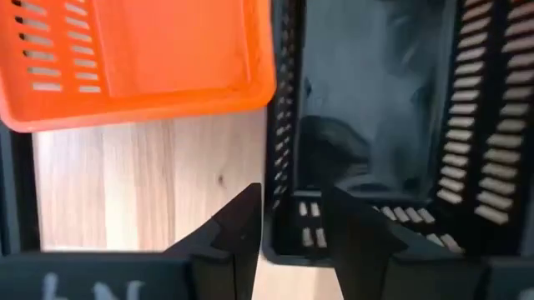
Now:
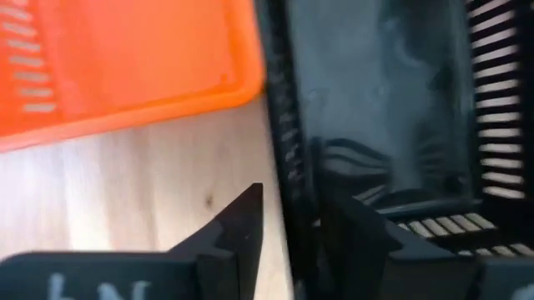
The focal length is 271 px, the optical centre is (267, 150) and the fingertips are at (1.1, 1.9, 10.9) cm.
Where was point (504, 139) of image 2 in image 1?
[458, 153]
